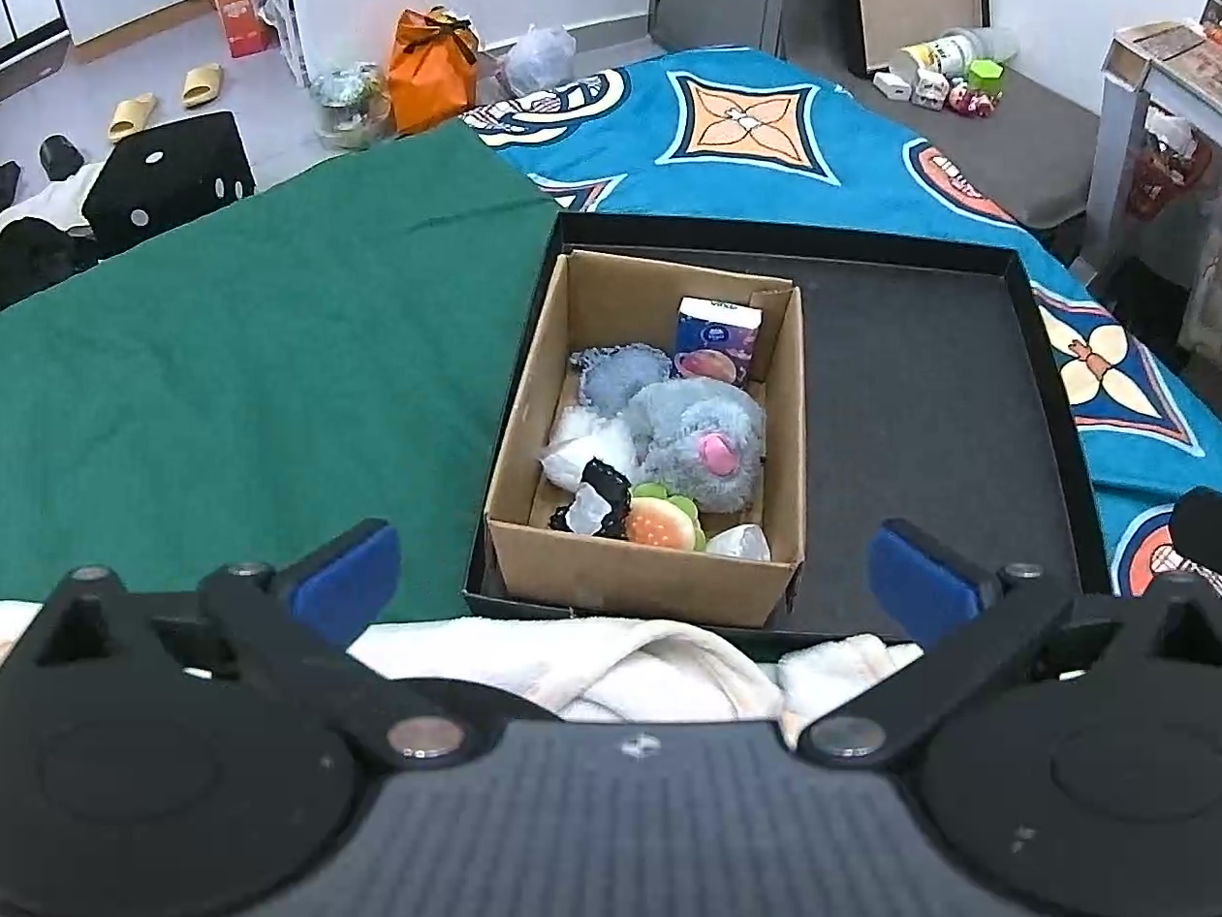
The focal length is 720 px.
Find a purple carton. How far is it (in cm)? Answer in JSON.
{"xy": [718, 334], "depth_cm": 44.0}
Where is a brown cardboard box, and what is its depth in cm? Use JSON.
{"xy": [605, 300], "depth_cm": 45.9}
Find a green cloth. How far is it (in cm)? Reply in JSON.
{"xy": [297, 365], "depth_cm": 51.2}
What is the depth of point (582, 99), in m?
0.759
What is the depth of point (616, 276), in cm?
44.8
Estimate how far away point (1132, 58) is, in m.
0.475
